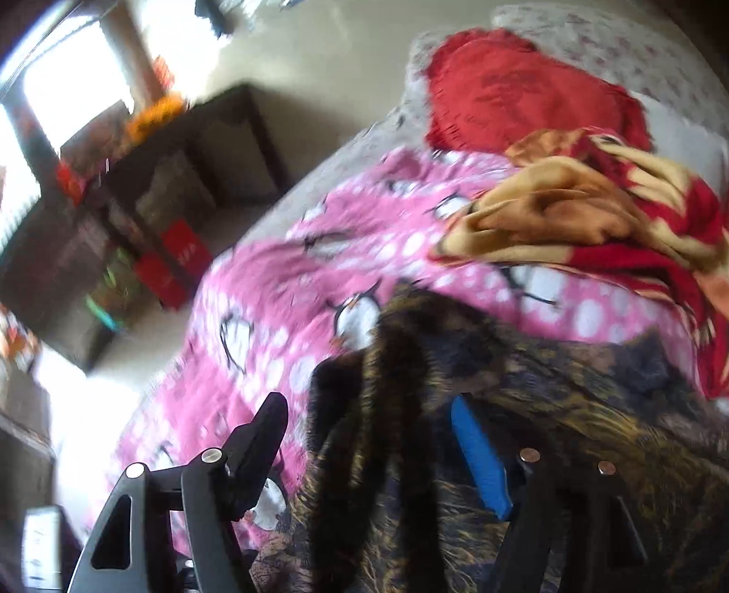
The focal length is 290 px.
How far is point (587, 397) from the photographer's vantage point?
93 millimetres

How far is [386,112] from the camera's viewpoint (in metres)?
0.969

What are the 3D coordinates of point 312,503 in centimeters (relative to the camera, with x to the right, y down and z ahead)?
(-2.1, 8.1, 9.0)

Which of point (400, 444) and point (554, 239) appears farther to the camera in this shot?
point (554, 239)

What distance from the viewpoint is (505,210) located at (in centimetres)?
14.9

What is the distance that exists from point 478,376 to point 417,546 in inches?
3.21

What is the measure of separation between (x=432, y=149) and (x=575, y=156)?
1.004 feet

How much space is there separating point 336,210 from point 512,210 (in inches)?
9.11

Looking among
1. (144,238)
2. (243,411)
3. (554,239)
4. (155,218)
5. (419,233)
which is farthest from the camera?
(155,218)

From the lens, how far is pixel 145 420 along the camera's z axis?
0.210m

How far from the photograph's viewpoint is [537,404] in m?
0.102

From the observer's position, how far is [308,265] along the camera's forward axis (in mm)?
238

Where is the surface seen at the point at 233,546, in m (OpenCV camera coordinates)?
(-0.027, 0.049, 0.036)

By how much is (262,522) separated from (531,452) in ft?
0.527

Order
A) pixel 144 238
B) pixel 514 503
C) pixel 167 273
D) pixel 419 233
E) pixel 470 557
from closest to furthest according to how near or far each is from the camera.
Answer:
1. pixel 514 503
2. pixel 470 557
3. pixel 419 233
4. pixel 144 238
5. pixel 167 273

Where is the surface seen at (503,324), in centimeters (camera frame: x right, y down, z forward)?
(7.1, 1.3, 13.3)

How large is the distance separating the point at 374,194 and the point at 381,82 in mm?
874

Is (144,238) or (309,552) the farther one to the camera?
(144,238)

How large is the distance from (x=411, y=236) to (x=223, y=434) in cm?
21.2

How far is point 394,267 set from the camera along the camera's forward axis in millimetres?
211

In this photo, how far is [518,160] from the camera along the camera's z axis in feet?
1.033

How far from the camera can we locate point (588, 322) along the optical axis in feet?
0.397
